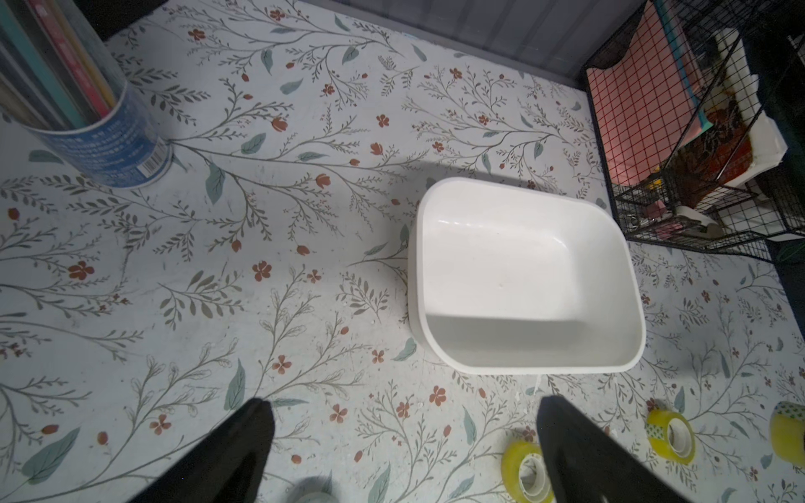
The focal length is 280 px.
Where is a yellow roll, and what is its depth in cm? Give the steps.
Position in the image: (672, 439)
Endpoints: (645, 428), (694, 442)
Size in pixels = √((694 - 645)² + (442 - 428)²) = 51 px
Real size ≈ 5.5 cm
Distance from the camera = focal length · real size / size in pixels = 280 · 5.5 / 51 = 30.2 cm
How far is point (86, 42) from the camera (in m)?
0.165
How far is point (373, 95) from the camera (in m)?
0.348
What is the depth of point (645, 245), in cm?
41.7
